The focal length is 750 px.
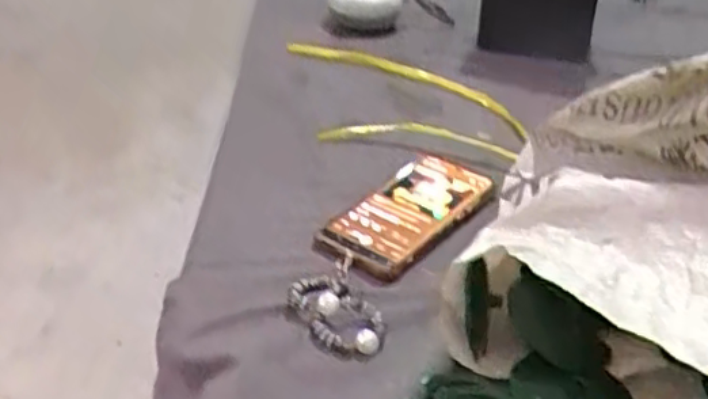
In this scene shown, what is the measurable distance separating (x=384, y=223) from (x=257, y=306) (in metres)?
0.128

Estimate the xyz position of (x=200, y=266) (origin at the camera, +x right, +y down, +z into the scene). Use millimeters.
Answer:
(-115, 50, 565)

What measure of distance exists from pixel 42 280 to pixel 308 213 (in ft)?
3.666

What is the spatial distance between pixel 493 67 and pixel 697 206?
17.16 inches

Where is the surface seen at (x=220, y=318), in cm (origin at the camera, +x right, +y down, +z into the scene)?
(-9.1, 8.1, 51.6)

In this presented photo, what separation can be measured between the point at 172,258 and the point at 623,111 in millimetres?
1290

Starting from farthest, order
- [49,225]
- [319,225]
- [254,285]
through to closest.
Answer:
[49,225] > [319,225] > [254,285]

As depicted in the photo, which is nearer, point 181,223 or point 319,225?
point 319,225

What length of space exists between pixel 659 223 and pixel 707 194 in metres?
0.033

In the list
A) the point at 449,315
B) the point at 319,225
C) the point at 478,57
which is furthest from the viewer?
the point at 478,57

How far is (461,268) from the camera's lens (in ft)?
1.523

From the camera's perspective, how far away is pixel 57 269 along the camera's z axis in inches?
61.64

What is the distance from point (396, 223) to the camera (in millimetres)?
598

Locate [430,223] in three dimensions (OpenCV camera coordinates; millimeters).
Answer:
(61, 19, 600)

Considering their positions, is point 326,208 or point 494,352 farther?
point 326,208

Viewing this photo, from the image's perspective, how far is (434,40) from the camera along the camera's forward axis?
3.141ft

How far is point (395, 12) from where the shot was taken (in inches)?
35.86

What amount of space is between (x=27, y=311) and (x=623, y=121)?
1352 millimetres

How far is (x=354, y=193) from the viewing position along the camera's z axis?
645mm

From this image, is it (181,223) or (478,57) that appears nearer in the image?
(478,57)

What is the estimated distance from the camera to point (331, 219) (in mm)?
606

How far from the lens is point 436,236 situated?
23.45 inches

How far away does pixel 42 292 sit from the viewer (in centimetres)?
155.0
